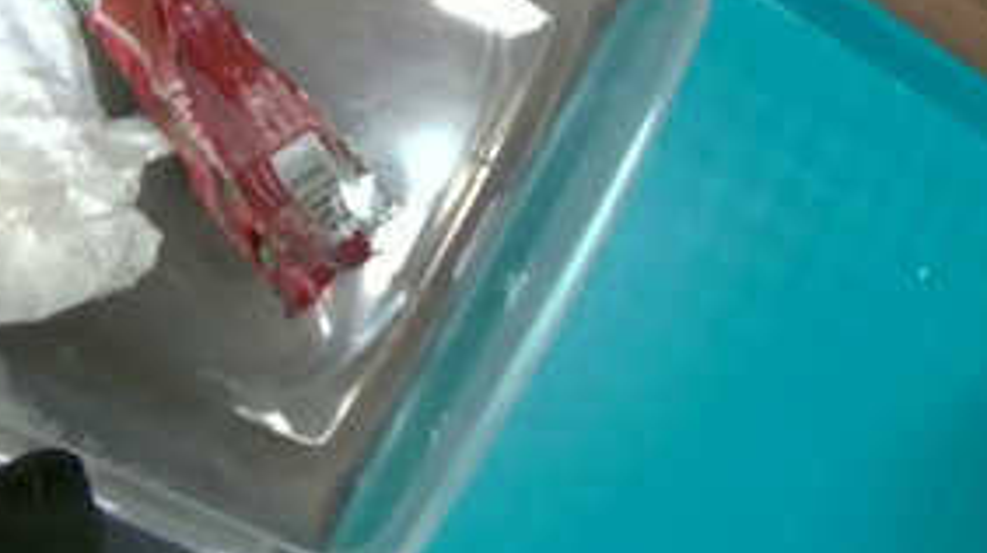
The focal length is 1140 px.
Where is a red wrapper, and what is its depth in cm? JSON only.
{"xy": [288, 194], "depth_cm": 32.0}
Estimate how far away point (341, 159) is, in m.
0.335
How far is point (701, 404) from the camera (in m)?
0.396
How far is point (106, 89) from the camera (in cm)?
32.6
